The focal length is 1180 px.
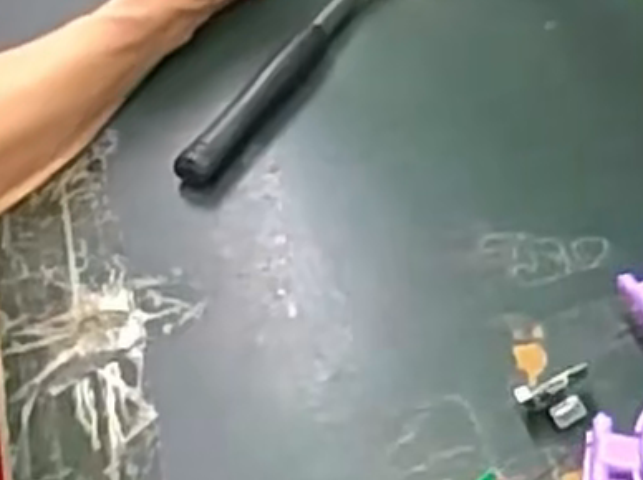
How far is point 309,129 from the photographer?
0.645m

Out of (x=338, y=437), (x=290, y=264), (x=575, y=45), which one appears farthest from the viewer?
(x=575, y=45)

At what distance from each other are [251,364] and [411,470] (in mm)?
92

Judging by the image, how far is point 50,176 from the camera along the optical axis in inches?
25.17

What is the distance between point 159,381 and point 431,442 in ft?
0.415

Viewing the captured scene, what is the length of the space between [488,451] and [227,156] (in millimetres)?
235

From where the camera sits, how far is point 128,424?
515 mm

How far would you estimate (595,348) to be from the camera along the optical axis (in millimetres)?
502

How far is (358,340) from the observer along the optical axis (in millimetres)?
531

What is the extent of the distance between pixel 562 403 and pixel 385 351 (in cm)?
8.5

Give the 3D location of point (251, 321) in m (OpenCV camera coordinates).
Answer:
(-0.032, 0.038, 0.547)

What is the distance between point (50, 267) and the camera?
588mm

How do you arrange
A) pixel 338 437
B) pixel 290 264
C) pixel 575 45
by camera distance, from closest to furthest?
pixel 338 437
pixel 290 264
pixel 575 45

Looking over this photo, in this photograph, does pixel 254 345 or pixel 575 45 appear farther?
pixel 575 45

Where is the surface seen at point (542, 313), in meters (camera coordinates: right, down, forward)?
(0.099, 0.033, 0.522)

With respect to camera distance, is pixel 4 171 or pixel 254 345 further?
pixel 4 171

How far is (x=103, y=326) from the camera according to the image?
0.556 metres

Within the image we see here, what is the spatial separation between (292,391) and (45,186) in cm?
20.8

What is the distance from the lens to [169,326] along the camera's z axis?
55.2 cm

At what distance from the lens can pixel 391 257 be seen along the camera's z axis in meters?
0.565

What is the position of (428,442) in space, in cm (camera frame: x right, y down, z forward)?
(4.4, 8.3, 48.4)

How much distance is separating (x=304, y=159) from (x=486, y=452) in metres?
0.218
